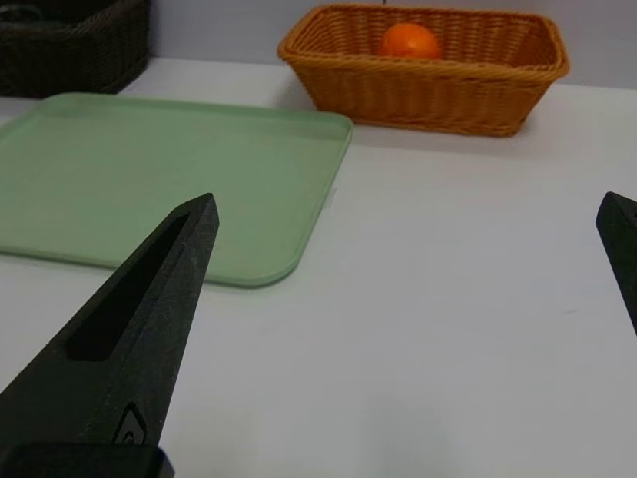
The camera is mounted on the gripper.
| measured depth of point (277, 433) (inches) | 11.0 |
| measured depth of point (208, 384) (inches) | 12.2 |
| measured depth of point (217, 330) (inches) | 13.4 |
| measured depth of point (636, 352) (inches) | 11.9 |
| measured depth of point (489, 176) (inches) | 18.3 |
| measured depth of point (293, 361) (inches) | 12.5 |
